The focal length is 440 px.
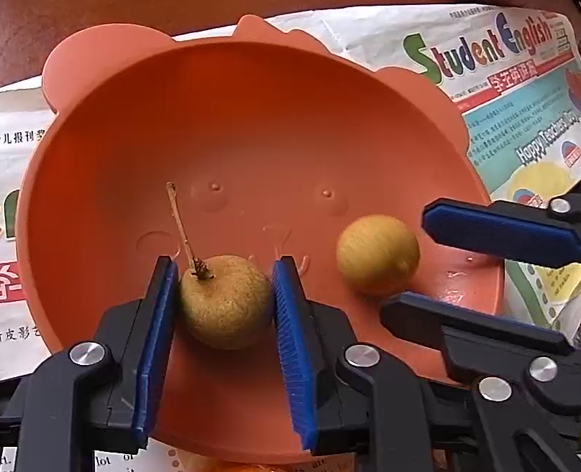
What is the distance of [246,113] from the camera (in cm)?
15.4

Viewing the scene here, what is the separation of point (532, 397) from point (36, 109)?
0.17 m

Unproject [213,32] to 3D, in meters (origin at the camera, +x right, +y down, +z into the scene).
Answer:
(-0.032, -0.088, 0.175)

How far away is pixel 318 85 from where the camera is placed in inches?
6.27

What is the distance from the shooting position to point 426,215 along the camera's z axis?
0.480 feet

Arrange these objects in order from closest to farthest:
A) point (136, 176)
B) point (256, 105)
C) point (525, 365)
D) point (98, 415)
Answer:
point (98, 415) → point (525, 365) → point (136, 176) → point (256, 105)

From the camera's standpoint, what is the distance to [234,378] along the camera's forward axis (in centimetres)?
12.5

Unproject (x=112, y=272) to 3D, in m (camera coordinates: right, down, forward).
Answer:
(-0.050, 0.011, 0.119)

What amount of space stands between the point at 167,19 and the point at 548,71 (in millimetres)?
276

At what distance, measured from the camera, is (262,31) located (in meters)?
0.15

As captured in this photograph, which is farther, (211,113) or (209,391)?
(211,113)

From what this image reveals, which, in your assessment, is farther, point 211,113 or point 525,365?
point 211,113

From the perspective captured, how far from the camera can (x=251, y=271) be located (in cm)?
11.6

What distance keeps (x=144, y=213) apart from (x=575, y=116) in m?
0.31

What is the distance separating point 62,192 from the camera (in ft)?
0.35

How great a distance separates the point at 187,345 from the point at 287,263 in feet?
0.12

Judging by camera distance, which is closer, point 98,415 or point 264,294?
point 98,415

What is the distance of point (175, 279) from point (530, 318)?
0.533 ft

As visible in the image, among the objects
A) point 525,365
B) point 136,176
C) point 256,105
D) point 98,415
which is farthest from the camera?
point 256,105

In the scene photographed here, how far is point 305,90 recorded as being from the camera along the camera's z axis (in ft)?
0.52

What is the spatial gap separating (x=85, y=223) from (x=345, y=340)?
0.08m

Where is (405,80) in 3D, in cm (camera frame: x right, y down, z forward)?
(4.8, -6.1, 16.7)

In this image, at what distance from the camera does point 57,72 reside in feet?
0.37
